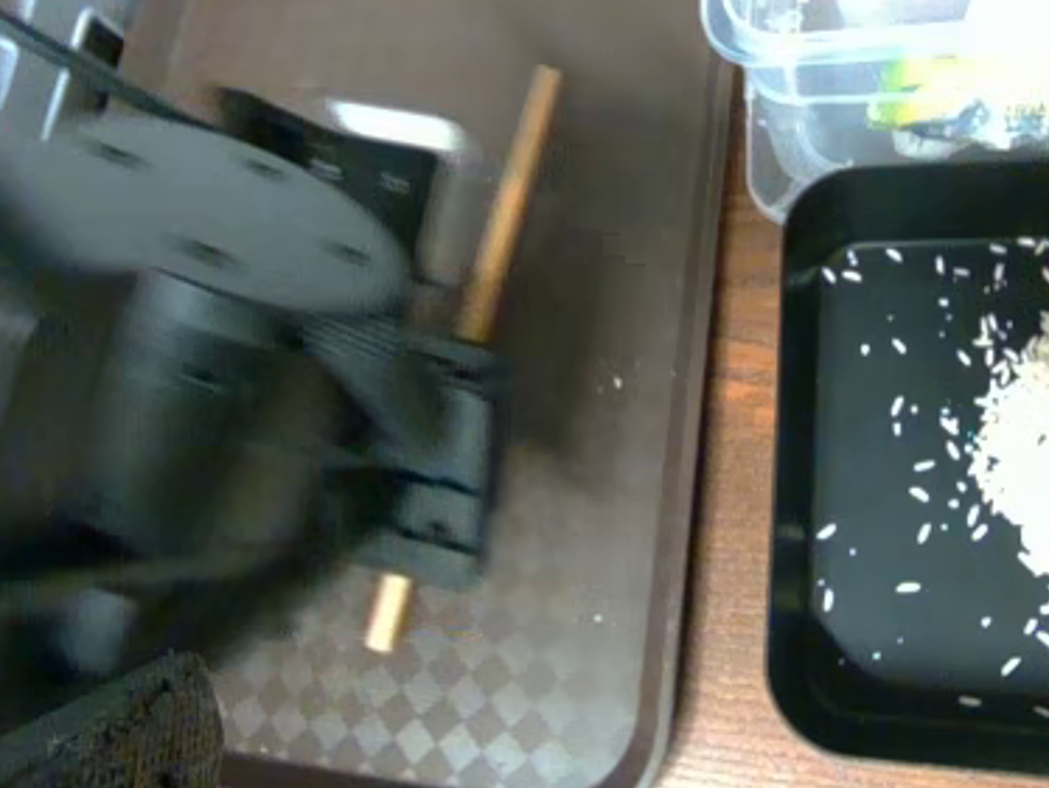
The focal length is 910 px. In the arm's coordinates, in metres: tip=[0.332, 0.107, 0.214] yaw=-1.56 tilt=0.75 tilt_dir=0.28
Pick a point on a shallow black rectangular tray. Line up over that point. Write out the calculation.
Shallow black rectangular tray: pixel (876, 660)
Where the gripper would land: (820, 702)
Offset right in the picture: about 0.018 m
Offset up in the picture: about 0.013 m
Picture right, in the arm's axes = (cos(yaw), sin(yaw)) = (cos(-1.56), sin(-1.56)) = (0.011, -1.000)
Picture up, in the arm's axes = (-sin(yaw), cos(yaw)) = (1.000, 0.011)
Move = offset right * picture right + offset up * picture up = 0.018 * (0.011, -1.000) + 0.013 * (1.000, 0.011) = (0.013, -0.018) m
Target = tip + move = (0.332, 0.107) + (0.013, -0.018) = (0.345, 0.089) m
Distance to move = sqrt(0.013^2 + (-0.018)^2) = 0.022 m
Already lined up (within 0.02 m)? 0.022 >= 0.02, so no
